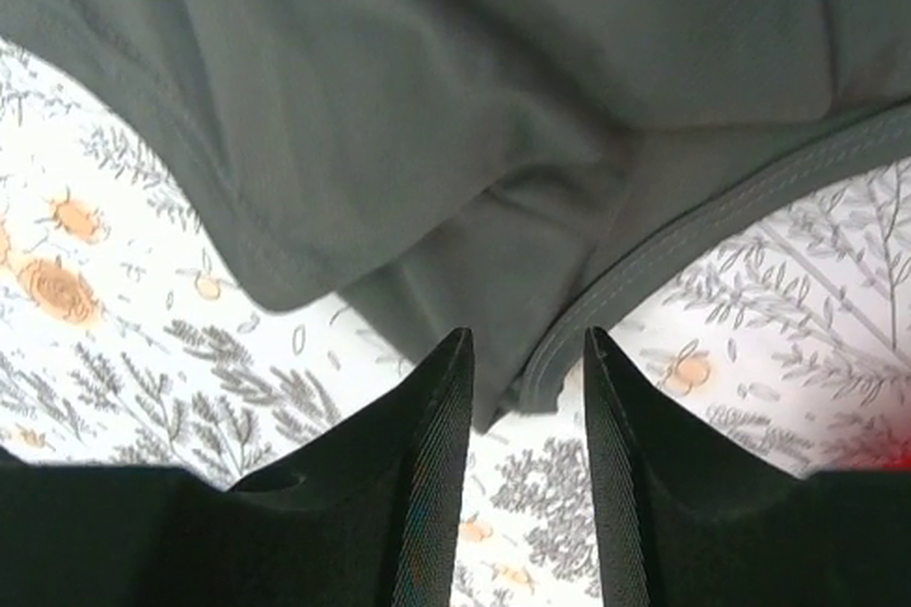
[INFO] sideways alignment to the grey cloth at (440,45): 0.019 m to the left
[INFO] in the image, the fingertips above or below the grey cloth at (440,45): below
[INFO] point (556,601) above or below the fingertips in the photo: below
